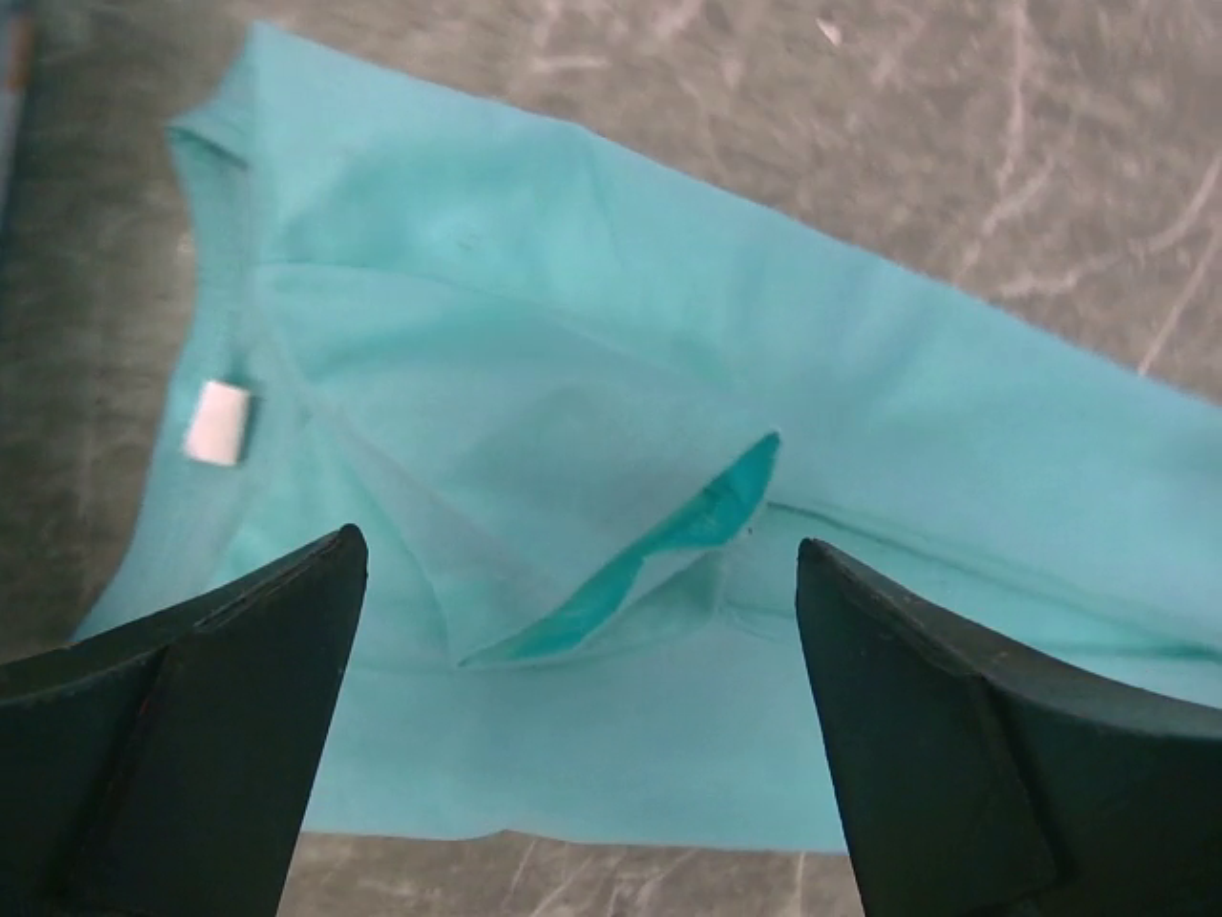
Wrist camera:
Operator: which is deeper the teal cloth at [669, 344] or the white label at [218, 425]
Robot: The teal cloth
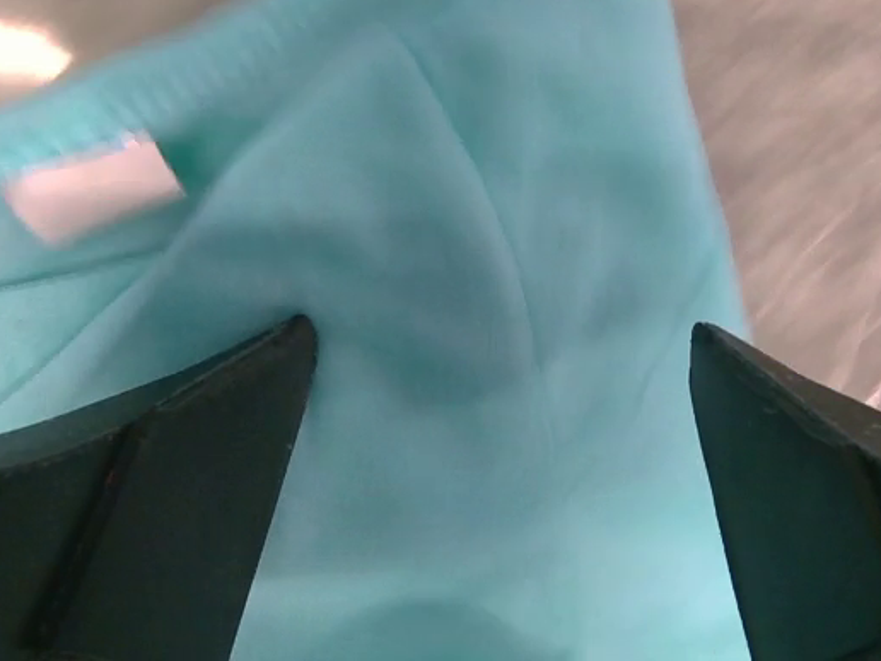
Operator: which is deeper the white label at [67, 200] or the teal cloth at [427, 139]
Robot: The teal cloth
